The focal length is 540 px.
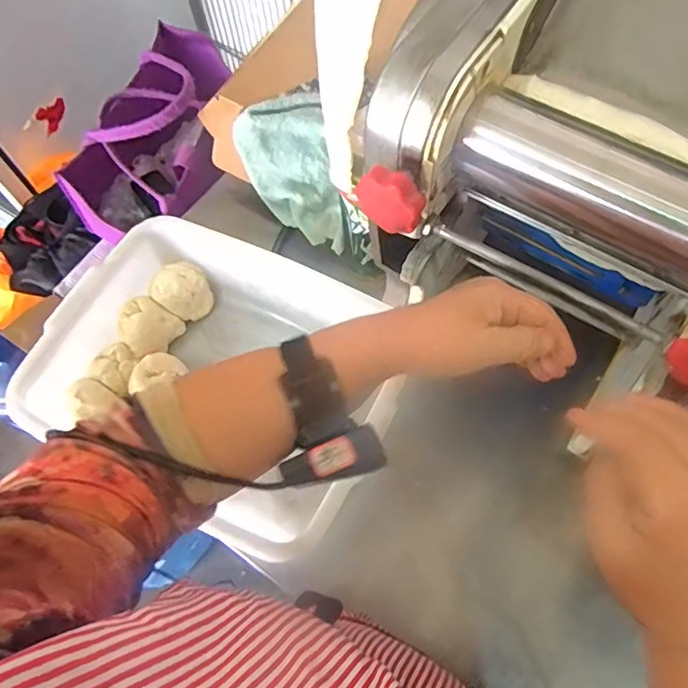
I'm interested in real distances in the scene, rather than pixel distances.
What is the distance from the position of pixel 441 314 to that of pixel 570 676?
38.8 cm

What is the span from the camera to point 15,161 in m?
1.029

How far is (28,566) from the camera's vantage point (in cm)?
23.7

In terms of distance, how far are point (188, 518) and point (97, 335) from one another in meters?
0.318

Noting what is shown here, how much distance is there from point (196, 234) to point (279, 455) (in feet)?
1.187

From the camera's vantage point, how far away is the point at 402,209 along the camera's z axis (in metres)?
0.333

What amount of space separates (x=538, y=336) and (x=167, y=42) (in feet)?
2.582

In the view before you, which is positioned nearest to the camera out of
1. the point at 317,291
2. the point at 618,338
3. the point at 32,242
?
the point at 618,338

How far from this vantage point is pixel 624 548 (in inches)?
9.73

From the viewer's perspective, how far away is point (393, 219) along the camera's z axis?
34.3 centimetres

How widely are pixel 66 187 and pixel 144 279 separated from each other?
0.858 feet

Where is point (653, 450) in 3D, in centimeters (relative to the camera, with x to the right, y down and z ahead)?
(13.9, 4.8, 23.4)

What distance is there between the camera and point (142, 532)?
30.6 cm

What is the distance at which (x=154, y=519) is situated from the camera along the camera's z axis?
0.319m

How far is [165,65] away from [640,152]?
69.6 cm

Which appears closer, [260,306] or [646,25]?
[646,25]

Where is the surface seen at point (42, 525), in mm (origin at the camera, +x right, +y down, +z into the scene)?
(-144, 87, 260)

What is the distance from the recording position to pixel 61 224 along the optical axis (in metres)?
1.014

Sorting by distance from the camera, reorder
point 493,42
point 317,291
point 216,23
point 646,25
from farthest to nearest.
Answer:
point 216,23, point 317,291, point 646,25, point 493,42

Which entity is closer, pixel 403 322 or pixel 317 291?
pixel 403 322

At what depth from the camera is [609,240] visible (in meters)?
0.366

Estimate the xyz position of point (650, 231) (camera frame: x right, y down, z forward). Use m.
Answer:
(0.200, -0.073, 0.347)
